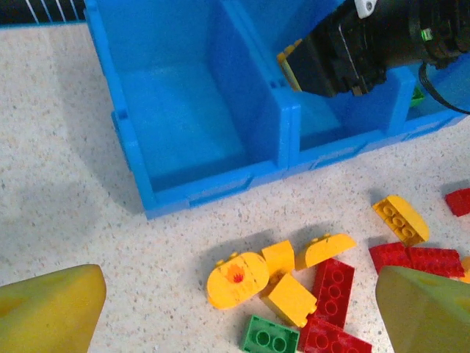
Q1. Determine whether the tray seen at <214, 193> is positioned to the right of the gripper in the frame.
[A] Yes [B] No
A1. B

